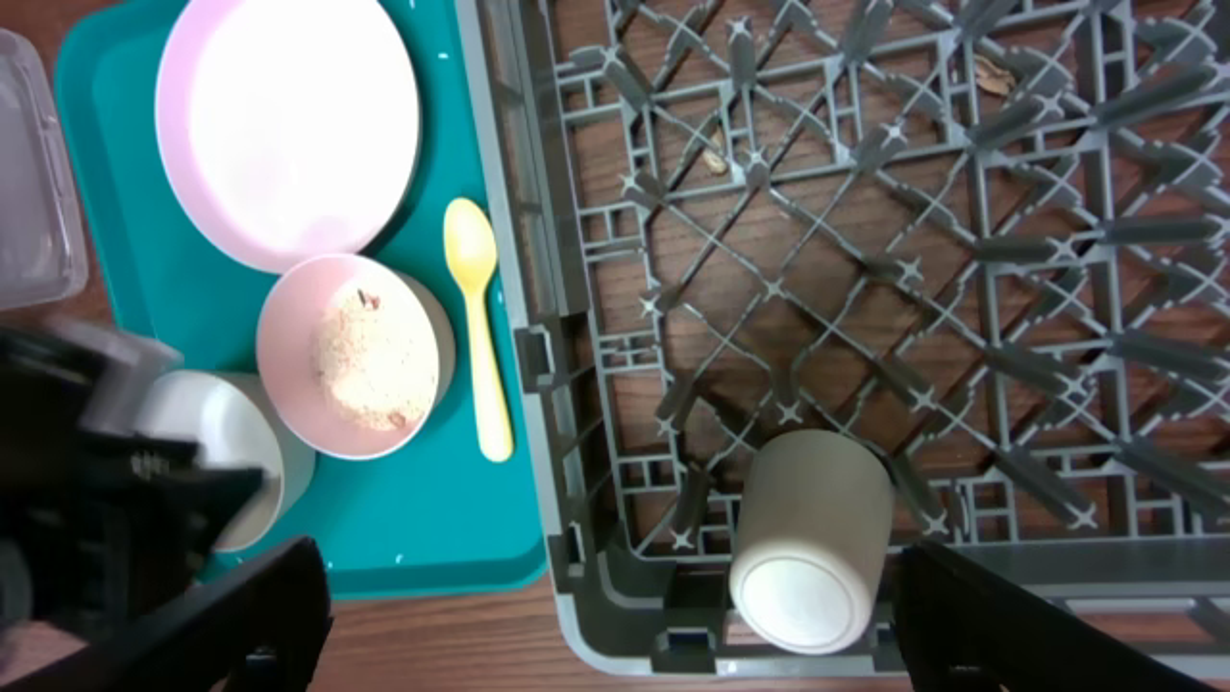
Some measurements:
Is the white cup's width bigger than 3cm?
Yes.
What's the depth of the white cup in this frame (cm)? A rough figure will do.
25cm.
Longest visible extent of the white cup (cm)? A rough figure will do.
10cm.
